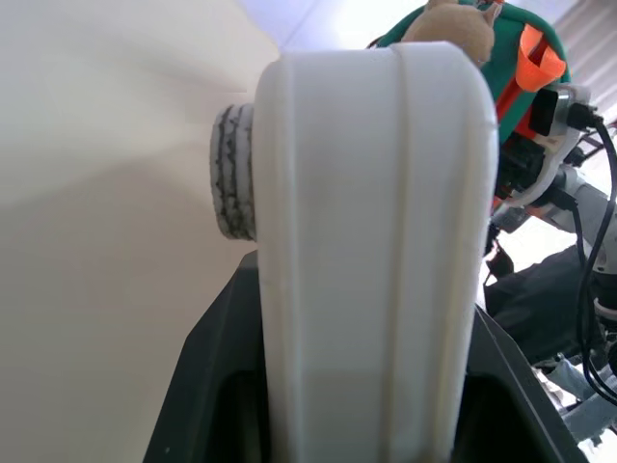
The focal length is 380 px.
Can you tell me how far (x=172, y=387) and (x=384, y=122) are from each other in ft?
0.173

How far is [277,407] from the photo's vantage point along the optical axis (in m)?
0.061

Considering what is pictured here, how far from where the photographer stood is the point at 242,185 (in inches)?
2.49

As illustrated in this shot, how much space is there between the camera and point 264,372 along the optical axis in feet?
0.202

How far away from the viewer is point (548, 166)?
290 mm

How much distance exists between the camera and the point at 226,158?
0.063 metres

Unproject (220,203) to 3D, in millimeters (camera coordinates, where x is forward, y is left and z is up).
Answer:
(64, 15, 5)

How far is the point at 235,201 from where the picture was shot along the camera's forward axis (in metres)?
0.064

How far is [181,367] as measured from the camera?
0.203 feet

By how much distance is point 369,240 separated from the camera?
2.34 inches

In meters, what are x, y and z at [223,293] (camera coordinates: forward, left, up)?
(0.074, 0.016, -0.012)

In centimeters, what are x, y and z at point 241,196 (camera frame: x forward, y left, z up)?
(6.3, 1.1, 0.6)

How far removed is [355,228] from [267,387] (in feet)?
0.096

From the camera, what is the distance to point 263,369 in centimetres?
6.2
